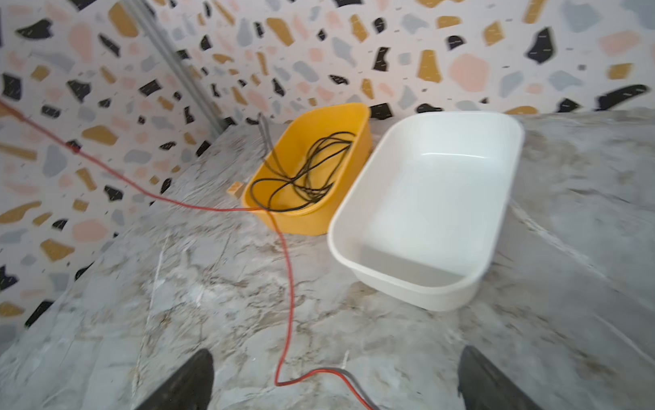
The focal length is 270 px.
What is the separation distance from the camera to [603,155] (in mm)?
308

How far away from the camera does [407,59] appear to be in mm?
453

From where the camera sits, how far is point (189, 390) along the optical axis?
0.266 ft

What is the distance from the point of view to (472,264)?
28.3 cm

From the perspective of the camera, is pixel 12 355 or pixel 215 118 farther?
pixel 215 118

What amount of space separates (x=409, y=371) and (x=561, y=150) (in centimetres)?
31.4

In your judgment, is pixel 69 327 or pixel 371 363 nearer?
pixel 371 363

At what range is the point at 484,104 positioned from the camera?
443 mm

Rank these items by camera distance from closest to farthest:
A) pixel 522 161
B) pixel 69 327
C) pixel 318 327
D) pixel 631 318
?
pixel 631 318, pixel 318 327, pixel 522 161, pixel 69 327

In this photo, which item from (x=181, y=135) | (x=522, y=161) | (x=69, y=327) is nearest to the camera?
(x=522, y=161)

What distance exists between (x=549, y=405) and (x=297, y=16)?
0.59m

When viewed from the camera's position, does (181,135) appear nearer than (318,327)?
No

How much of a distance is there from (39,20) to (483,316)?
0.89 metres

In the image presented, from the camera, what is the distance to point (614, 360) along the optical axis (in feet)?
0.66

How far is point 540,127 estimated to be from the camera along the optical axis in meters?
0.37

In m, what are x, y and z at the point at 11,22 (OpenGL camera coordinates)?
(-0.588, 0.318, -0.527)

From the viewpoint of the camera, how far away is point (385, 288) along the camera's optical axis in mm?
272

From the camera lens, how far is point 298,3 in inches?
18.82

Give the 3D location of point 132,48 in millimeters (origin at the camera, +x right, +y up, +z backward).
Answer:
(-467, 351, -669)

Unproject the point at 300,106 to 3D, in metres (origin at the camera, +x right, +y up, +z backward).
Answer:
(-0.065, 0.219, -0.653)

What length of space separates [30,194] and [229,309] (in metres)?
0.53

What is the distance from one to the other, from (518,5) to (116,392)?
693 millimetres

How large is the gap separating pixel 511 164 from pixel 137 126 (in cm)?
80.3
